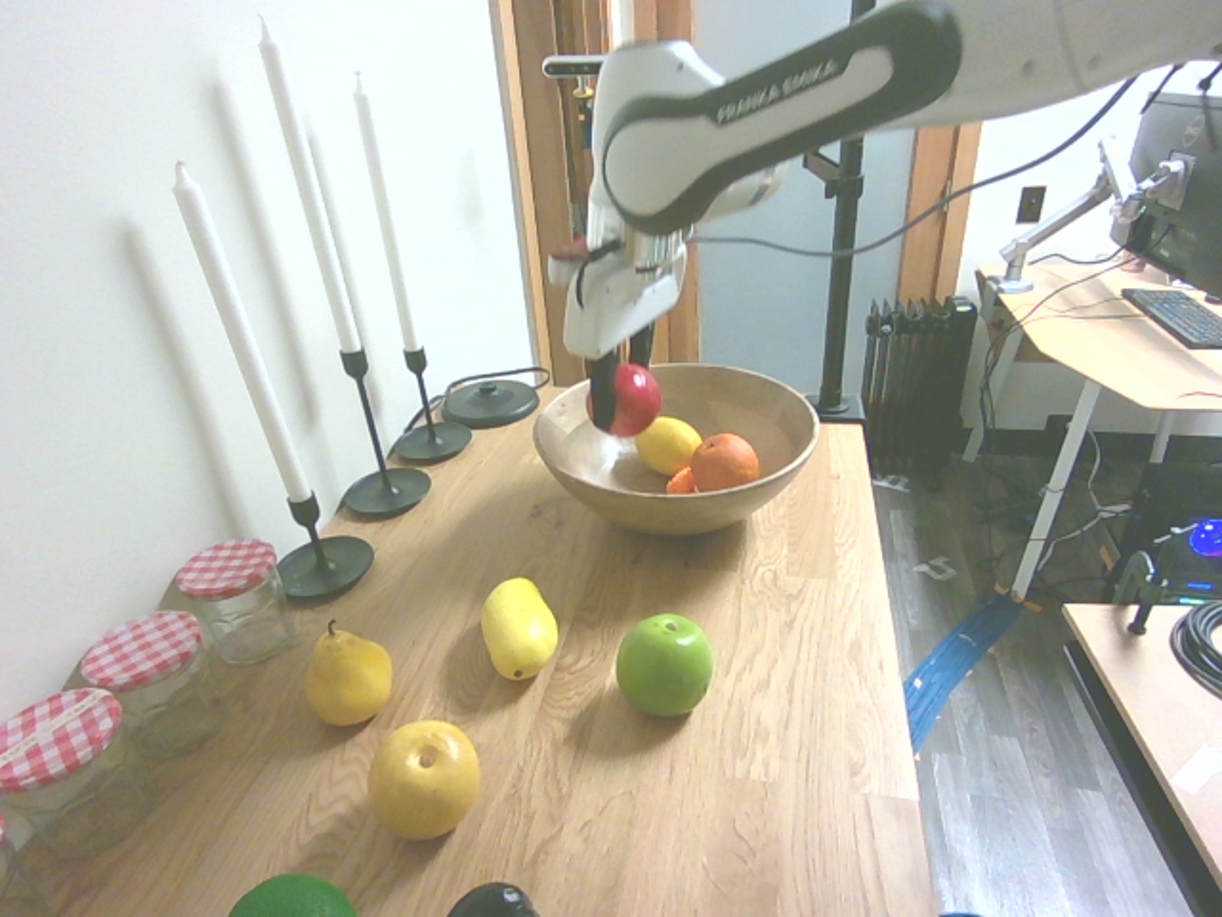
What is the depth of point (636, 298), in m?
0.727
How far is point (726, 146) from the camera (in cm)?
50.9
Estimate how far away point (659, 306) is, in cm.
78.2
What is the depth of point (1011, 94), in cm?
45.8
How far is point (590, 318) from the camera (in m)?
0.665
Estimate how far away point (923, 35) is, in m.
0.436
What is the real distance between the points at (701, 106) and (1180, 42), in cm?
27.0
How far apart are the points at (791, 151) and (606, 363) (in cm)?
29.3
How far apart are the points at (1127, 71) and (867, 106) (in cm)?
14.6
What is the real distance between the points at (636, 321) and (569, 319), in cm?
9.1
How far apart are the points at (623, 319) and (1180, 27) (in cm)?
43.6
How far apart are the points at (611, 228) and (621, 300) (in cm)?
6.5
